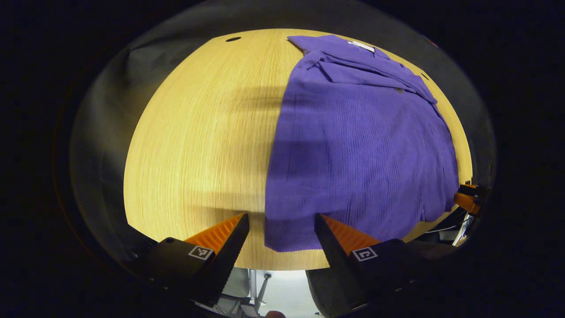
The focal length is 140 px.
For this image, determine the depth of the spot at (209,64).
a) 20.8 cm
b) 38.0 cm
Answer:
a
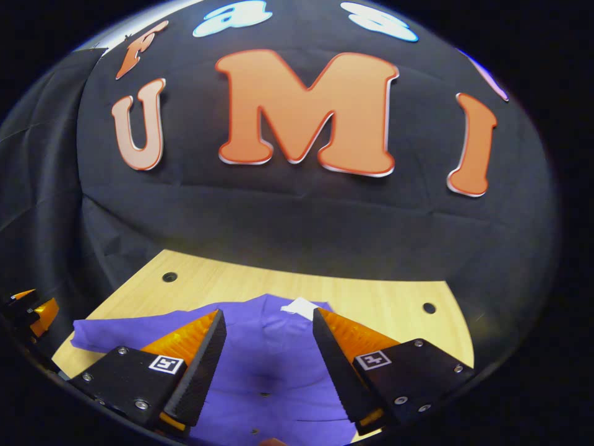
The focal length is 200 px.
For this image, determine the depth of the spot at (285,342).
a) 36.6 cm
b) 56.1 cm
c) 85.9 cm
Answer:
a
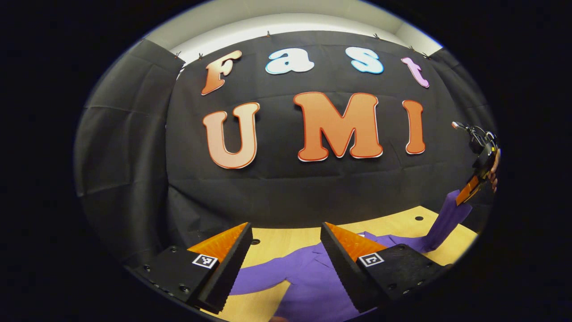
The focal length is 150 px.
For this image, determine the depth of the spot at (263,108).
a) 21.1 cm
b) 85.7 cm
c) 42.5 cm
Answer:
c
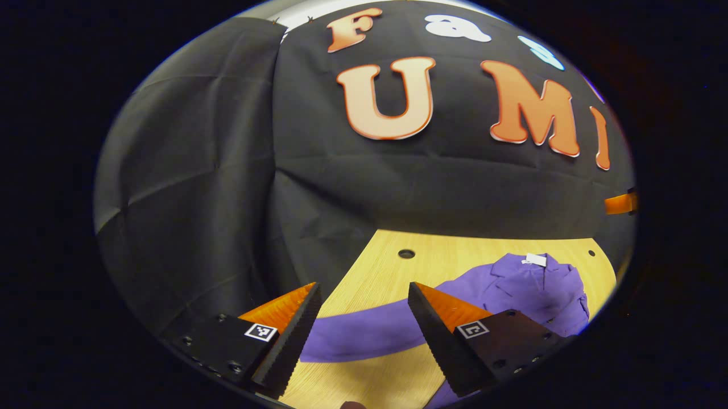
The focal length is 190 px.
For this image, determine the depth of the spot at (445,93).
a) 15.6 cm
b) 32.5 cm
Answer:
b
